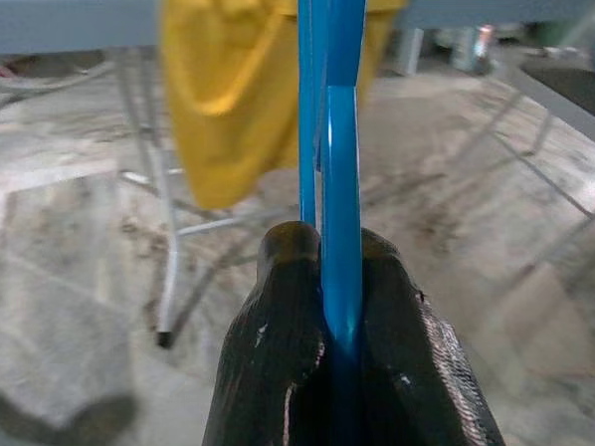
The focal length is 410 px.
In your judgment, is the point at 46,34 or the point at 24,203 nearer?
the point at 46,34

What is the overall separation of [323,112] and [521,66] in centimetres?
112.3

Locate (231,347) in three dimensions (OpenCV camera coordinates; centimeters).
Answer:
(-1.0, 2.0, 6.3)

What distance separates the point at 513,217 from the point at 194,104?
42.96 inches

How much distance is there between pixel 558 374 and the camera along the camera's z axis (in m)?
0.871

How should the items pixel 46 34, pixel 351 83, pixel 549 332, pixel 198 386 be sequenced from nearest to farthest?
pixel 351 83, pixel 46 34, pixel 198 386, pixel 549 332

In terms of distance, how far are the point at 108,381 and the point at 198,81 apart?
67.9 cm

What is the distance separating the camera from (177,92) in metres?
0.343

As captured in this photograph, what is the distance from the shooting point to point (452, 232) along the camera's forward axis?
3.630 feet

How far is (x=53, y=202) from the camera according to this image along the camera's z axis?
3.459 ft

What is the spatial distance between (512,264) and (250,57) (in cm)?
95.9

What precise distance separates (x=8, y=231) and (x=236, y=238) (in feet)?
1.809

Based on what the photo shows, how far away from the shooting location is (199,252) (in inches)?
38.67

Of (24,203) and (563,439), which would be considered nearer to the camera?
(563,439)

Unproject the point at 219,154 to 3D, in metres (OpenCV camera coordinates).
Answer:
(-0.075, -0.065, 0.387)

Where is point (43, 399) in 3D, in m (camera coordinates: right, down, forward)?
(-0.476, 0.331, 0.761)

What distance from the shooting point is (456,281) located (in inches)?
39.18

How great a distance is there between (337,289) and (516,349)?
0.997 metres

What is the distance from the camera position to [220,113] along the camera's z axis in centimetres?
35.5

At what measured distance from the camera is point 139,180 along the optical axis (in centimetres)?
113.0

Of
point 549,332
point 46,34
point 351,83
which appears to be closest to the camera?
point 351,83

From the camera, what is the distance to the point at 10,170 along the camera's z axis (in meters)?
1.119
